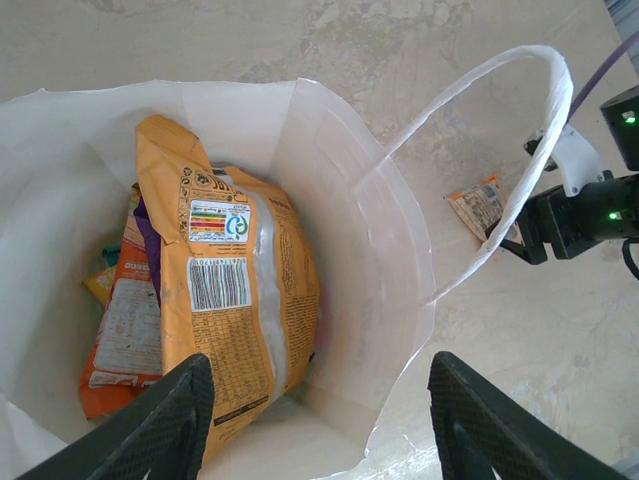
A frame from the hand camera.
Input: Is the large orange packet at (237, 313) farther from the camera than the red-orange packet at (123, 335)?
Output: No
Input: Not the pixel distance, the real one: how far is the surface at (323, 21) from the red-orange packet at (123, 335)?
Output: They're about 45.6 cm apart.
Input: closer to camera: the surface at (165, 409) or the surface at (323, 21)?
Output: The surface at (165, 409) is closer to the camera.
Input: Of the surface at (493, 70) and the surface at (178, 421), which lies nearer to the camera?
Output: The surface at (178, 421) is nearer the lens.
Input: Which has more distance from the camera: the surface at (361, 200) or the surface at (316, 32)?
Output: The surface at (316, 32).
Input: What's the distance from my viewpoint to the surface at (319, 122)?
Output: Looks like 20.7 cm.
